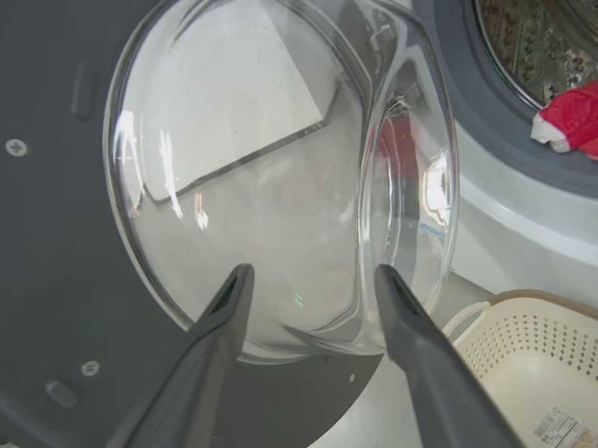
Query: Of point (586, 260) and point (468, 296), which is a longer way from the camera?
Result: point (468, 296)
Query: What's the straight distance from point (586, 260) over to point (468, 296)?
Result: 30.0 cm
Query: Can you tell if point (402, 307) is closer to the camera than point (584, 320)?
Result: yes
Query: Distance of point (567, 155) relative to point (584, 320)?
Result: 22.0 cm
